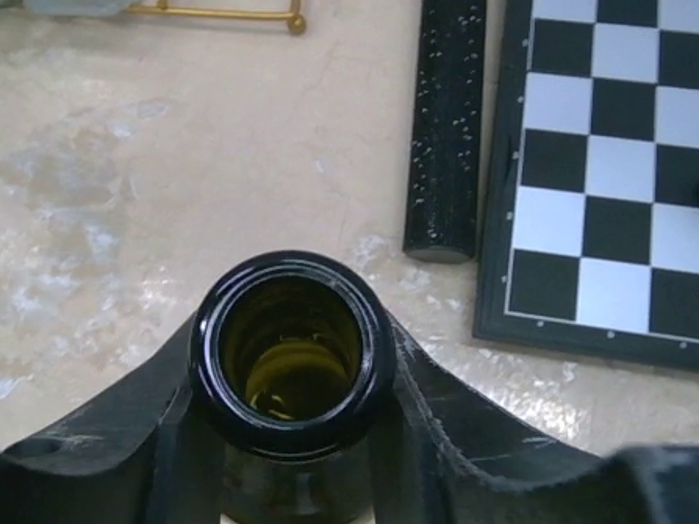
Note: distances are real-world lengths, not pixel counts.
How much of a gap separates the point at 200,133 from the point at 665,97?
271 millimetres

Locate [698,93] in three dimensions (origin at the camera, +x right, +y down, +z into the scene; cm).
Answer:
(19.5, -9.5, 38.9)

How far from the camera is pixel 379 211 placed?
0.399 meters

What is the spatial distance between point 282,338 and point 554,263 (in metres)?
0.269

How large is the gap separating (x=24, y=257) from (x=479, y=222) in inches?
10.61

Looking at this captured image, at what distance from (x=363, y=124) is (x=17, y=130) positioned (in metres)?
0.222

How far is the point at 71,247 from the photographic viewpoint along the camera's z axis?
399 mm

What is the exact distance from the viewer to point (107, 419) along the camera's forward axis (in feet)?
0.276

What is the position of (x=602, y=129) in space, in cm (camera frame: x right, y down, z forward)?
(14.0, -7.4, 38.5)

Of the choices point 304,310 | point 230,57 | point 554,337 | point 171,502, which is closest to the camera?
point 171,502

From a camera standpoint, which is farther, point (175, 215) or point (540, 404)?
point (175, 215)

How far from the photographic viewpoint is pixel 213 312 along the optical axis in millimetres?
106

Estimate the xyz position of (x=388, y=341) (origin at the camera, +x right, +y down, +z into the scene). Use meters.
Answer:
(0.006, 0.012, 0.108)

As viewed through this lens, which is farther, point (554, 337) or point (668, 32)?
point (668, 32)

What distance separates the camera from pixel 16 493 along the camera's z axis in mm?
41

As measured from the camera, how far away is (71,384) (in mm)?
378

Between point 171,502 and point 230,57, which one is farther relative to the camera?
point 230,57

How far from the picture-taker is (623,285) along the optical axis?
1.192 ft

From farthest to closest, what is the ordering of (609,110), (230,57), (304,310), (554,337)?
1. (230,57)
2. (609,110)
3. (554,337)
4. (304,310)

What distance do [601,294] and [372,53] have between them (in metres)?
0.198

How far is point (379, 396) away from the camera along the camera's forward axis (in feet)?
0.339

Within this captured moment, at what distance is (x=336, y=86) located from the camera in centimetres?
42.0
